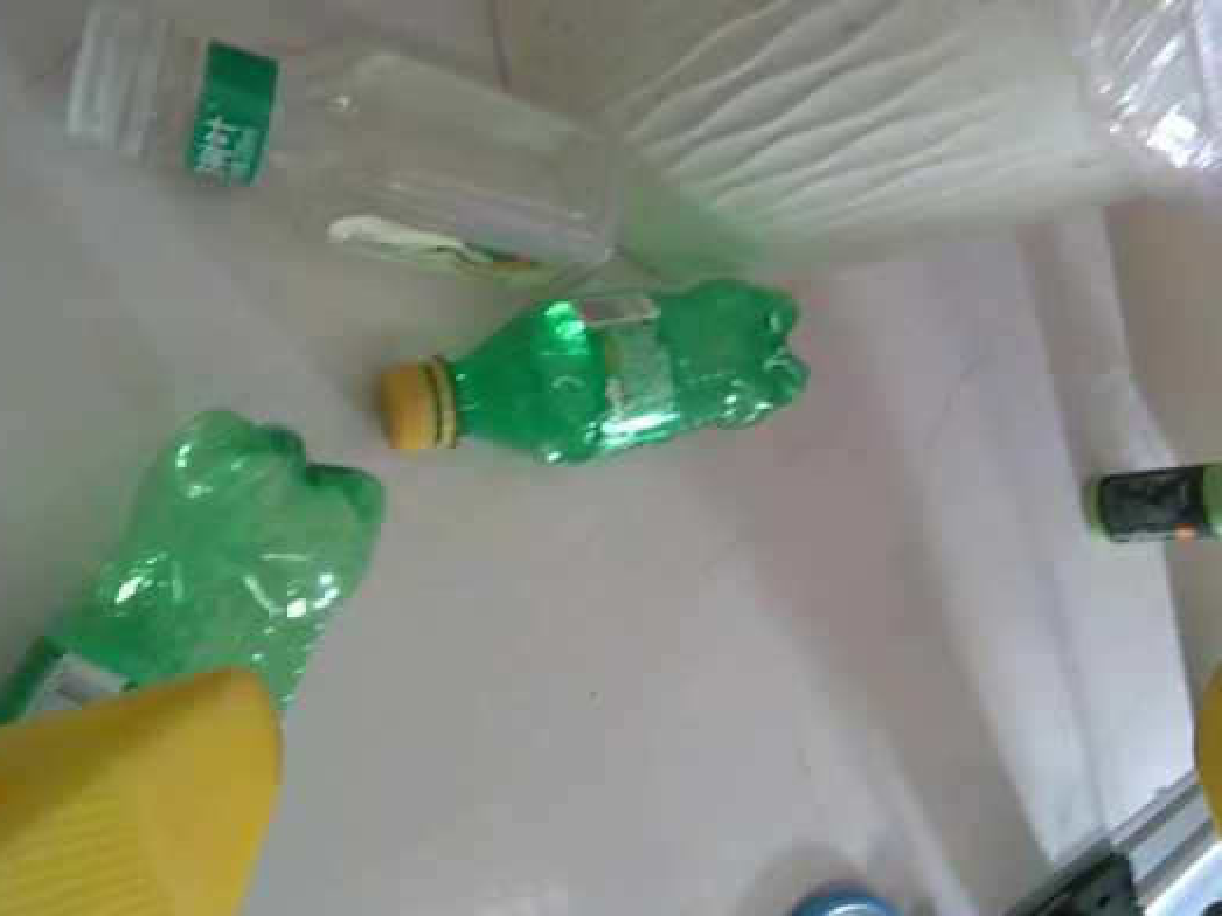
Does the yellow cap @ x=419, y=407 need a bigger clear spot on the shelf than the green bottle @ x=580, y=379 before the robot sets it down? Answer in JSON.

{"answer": "no"}

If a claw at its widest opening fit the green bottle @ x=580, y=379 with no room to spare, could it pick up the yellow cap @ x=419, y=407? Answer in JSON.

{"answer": "yes"}

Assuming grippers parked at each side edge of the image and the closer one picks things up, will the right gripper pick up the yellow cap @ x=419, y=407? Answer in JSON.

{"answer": "no"}

